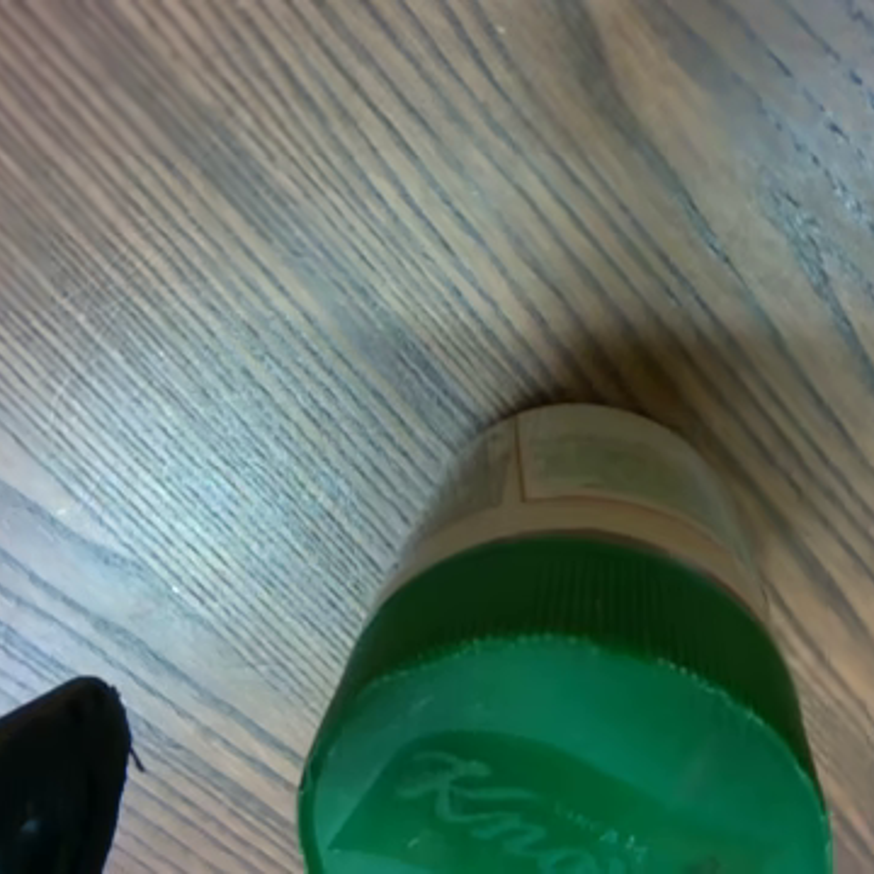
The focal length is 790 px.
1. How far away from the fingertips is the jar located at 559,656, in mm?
17
